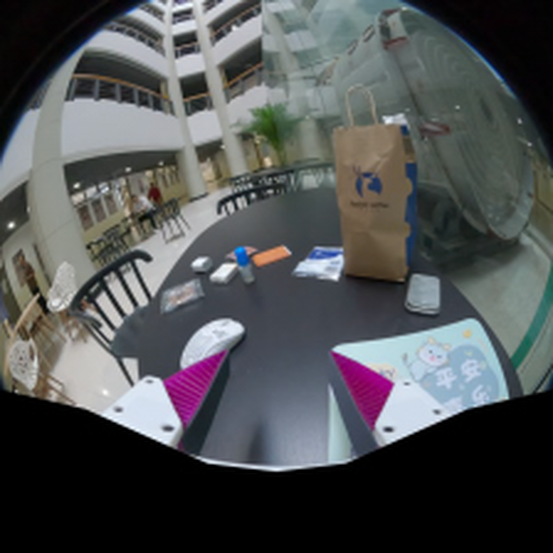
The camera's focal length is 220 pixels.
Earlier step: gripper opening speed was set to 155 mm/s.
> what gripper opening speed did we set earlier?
155 mm/s
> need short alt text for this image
Gripper over a cluttered dark table in an atrium
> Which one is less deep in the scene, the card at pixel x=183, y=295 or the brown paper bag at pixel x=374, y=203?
brown paper bag
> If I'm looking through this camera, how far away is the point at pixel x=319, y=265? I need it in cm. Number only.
47.8
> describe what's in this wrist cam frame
A gripper with magenta pads reaches over a dark round table holding a white mouse, a mouse pad, a brown paper bag and several small items, inside a multi-storey atrium.
